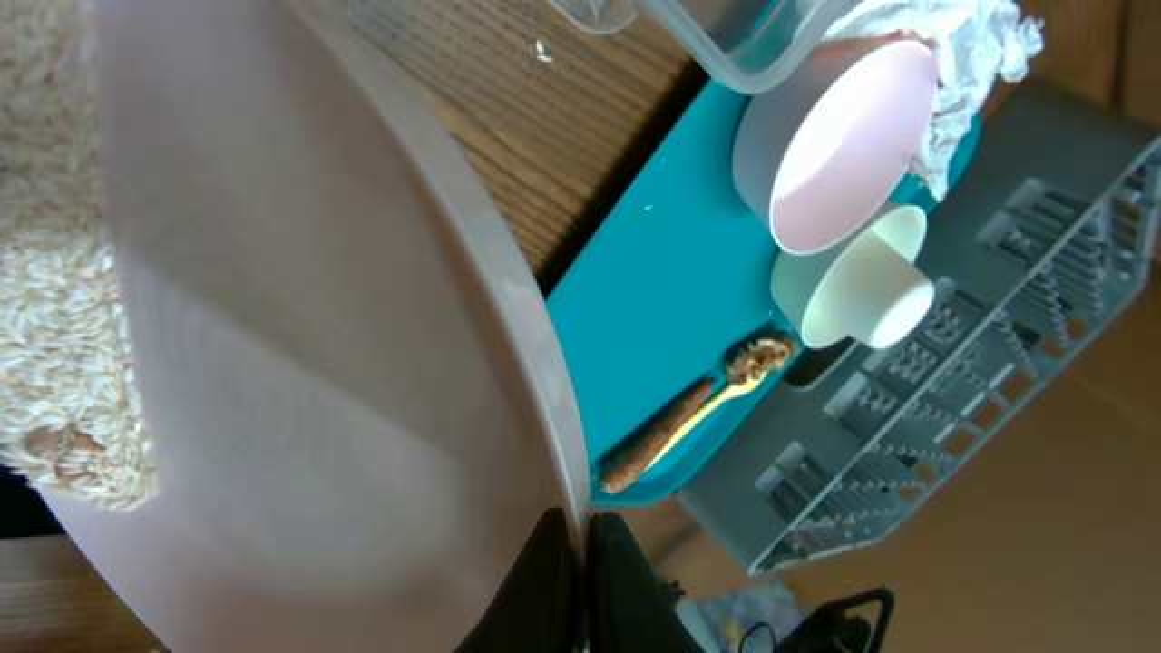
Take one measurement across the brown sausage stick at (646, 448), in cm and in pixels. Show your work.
Physical span ≈ 11.6 cm
Endpoints: (603, 486), (712, 391)
Span in pixels = √((712 - 603)² + (486 - 391)²) = 145 px
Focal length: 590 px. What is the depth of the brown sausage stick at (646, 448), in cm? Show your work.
Distance from the camera = focal length · physical span / span in pixels = 590 · 11.6 / 145 = 47.2 cm
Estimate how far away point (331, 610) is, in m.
0.145
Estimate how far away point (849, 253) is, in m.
0.383
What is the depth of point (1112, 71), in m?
0.541
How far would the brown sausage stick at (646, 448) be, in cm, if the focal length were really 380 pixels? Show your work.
Distance from the camera = focal length · physical span / span in pixels = 380 · 11.6 / 145 = 30.4 cm
